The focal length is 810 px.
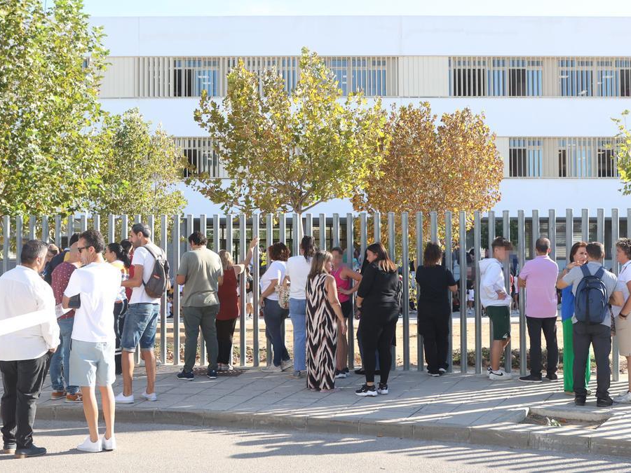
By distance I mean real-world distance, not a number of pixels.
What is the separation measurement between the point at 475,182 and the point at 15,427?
17494 millimetres

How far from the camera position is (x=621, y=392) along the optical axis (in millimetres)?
9111

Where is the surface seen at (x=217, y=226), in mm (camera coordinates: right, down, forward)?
(-1365, -137, 11374)

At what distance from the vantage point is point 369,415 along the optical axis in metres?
8.04

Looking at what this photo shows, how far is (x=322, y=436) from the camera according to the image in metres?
7.72

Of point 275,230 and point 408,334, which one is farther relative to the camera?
point 275,230

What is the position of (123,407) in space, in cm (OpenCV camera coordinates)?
(-199, 178, 848)

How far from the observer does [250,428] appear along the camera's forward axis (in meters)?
8.08

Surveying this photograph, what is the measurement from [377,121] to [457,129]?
6019 mm

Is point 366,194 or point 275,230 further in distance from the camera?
point 366,194

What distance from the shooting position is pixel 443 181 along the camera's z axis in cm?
2212

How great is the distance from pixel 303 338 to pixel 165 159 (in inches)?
670

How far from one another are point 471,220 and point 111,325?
1874 centimetres

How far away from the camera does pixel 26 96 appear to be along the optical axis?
42.2ft

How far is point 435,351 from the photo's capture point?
10.3 m

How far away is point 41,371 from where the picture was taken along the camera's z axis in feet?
22.6

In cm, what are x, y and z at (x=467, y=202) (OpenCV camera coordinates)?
(424, -95, 2246)

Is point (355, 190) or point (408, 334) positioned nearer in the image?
point (408, 334)

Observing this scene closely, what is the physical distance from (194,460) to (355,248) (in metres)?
6.72

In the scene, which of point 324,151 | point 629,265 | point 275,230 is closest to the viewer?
point 629,265

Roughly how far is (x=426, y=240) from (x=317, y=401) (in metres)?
14.9

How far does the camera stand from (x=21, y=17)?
505 inches

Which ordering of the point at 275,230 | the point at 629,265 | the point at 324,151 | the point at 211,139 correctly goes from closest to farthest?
1. the point at 629,265
2. the point at 275,230
3. the point at 324,151
4. the point at 211,139
